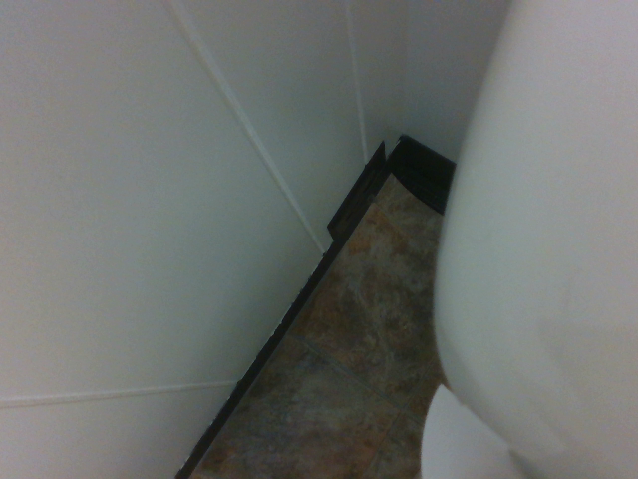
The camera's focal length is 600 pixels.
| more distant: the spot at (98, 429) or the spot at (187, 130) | spot at (98, 429) |
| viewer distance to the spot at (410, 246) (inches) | 29 |
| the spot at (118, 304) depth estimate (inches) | 13 |
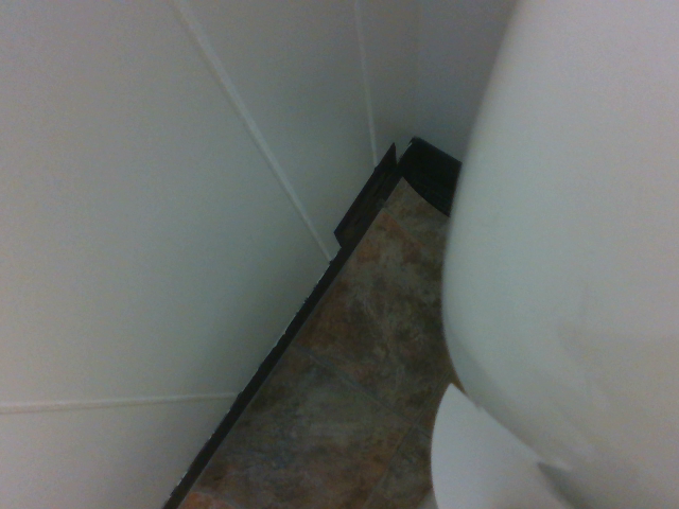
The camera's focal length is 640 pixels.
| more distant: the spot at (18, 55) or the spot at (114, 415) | spot at (114, 415) |
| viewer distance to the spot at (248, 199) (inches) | 16 |
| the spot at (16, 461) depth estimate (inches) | 13 |
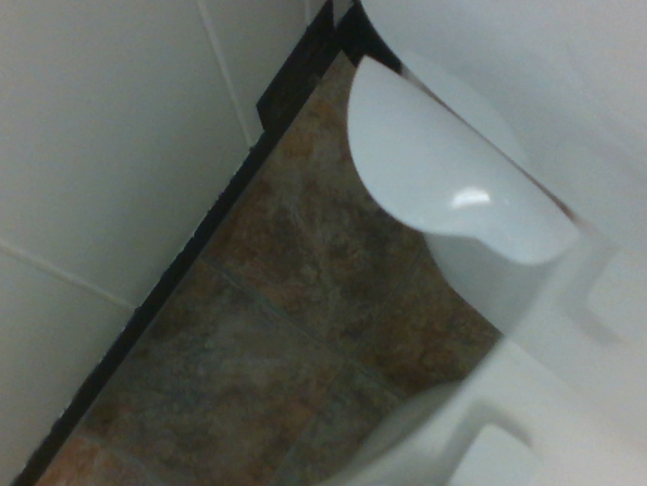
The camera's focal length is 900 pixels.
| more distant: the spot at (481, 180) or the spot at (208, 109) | spot at (208, 109) |
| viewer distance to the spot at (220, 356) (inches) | 33 |
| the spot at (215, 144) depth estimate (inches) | 27 |
